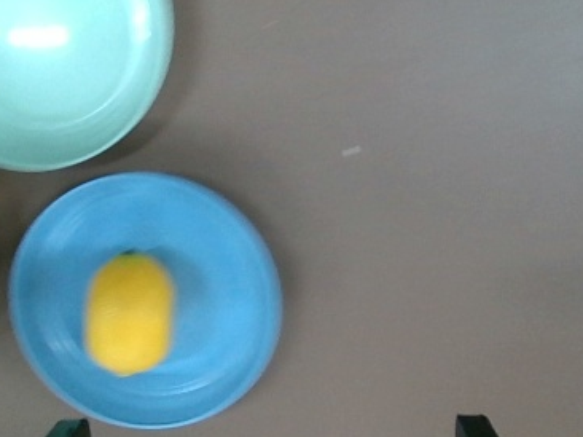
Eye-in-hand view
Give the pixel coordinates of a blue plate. column 220, row 281
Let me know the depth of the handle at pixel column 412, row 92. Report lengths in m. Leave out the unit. not in the image
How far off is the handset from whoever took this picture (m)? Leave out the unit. not in this picture
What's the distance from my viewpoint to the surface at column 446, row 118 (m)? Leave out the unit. 0.444
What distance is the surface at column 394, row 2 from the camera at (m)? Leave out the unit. 0.429
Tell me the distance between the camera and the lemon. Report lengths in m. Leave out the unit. 0.426
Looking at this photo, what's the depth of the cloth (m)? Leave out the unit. not in view
